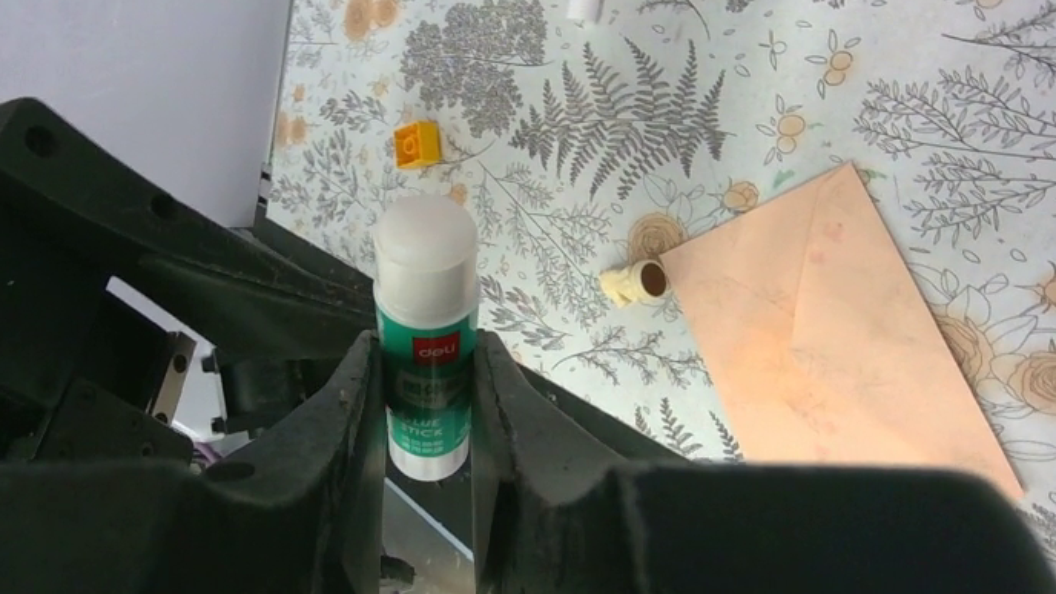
1. the glue stick, width
Use millimetres. No need to be exact. Number only.
17
2. depth from camera for the glue stick
Use millimetres. No need to be exact. Number only.
110
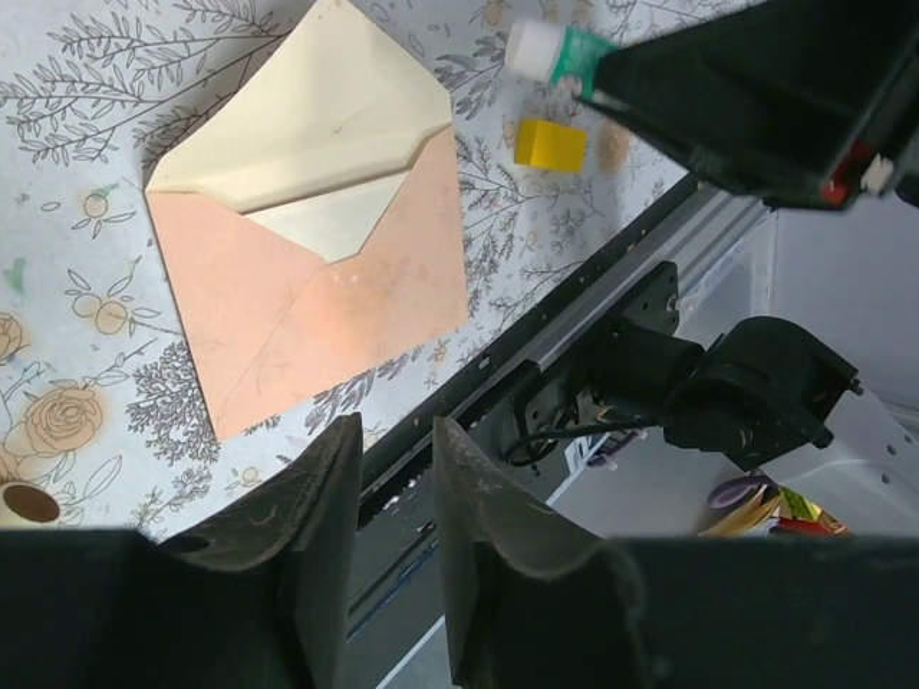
3. the yellow block, width
Use millimetres. No need to be exact. Number only.
25
4. depth from camera for the envelope
Use millimetres. No need to be exact. Number only.
275
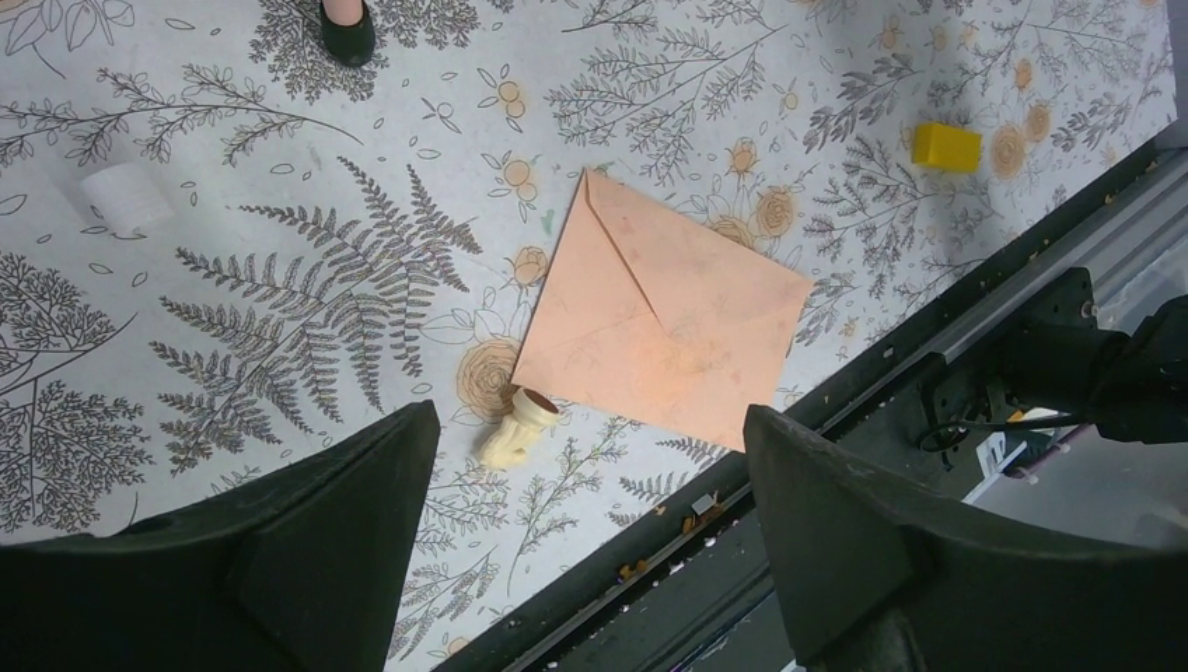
5. the envelope, width
Use millimetres. No need to be exact. Number only.
110
6. depth from camera for the envelope
Use millimetres. No need to be exact. Number only.
326
